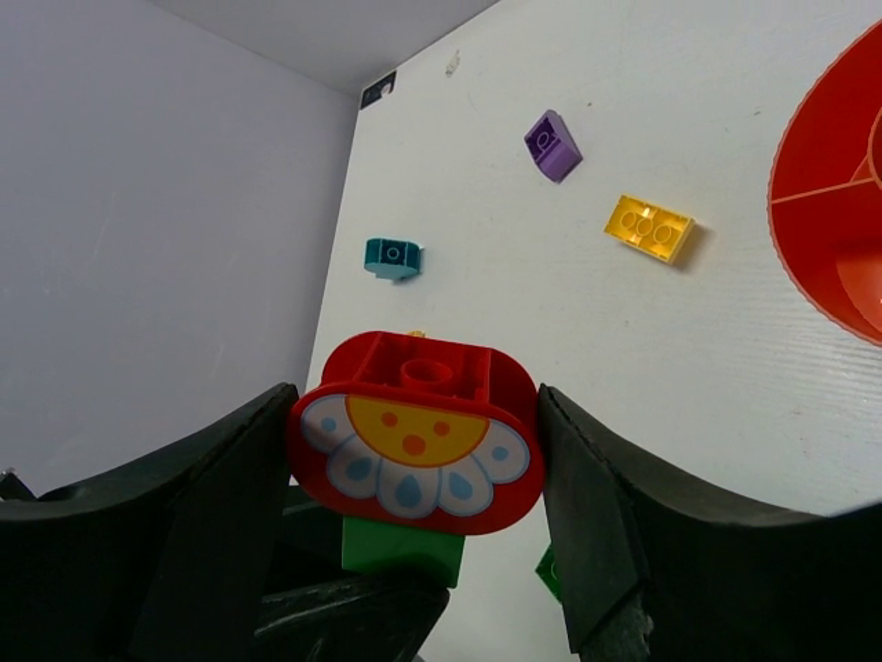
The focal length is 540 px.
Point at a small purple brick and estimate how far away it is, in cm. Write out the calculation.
Position in the image: (553, 148)
Endpoints: (536, 163), (568, 131)
Size in the image = sqrt((568 - 536)**2 + (163 - 131)**2) = 45 px
Real size ~ 3.8 cm
Depth = focal length * real size / size in the image = 540 * 3.8 / 45 = 45.6 cm
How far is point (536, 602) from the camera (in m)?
0.420
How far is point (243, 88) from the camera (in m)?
0.825
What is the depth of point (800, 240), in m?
0.239
